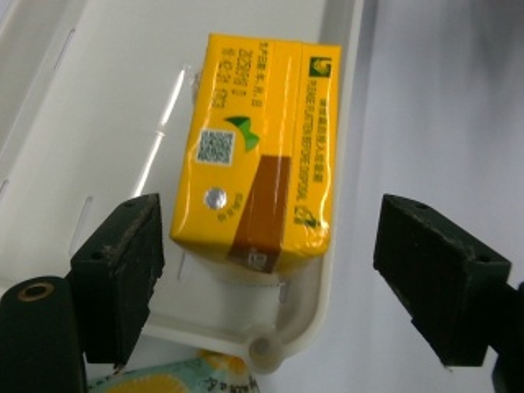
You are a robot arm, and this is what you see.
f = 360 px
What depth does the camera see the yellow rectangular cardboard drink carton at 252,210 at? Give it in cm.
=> 9.0 cm
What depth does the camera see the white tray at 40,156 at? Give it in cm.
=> 22.0 cm
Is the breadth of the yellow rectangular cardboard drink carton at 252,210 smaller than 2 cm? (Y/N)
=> N
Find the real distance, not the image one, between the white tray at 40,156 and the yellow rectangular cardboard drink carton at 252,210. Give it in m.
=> 0.184 m
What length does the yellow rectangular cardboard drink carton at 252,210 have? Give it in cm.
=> 6.6 cm
